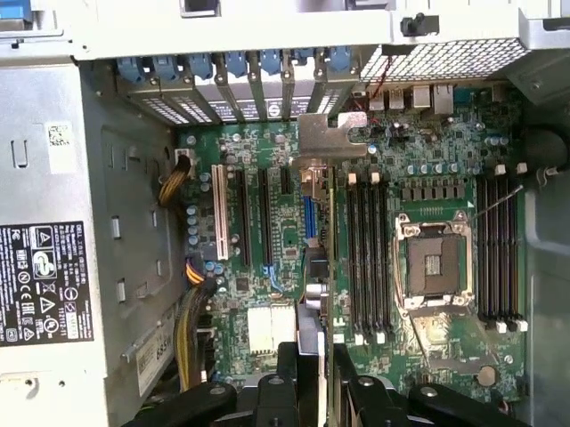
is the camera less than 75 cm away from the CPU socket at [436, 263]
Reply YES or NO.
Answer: YES
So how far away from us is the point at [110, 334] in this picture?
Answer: 19.3 cm
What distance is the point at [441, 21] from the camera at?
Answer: 17.3 cm
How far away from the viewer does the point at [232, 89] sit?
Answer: 22.5 cm
